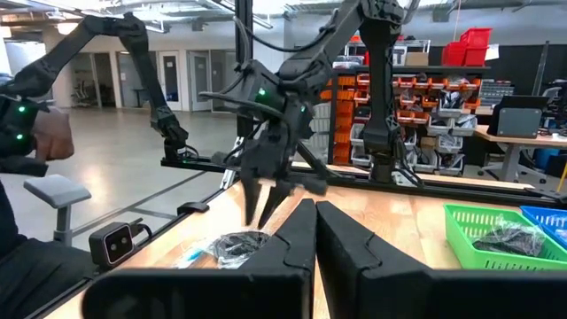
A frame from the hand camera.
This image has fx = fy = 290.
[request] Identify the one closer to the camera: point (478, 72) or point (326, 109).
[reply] Point (478, 72) is closer to the camera.
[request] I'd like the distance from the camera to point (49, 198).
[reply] Looks like 0.6 meters.
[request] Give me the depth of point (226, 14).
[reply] Roughly 4.6 meters from the viewpoint.
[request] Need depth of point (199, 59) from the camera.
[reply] Roughly 4.9 meters from the viewpoint.
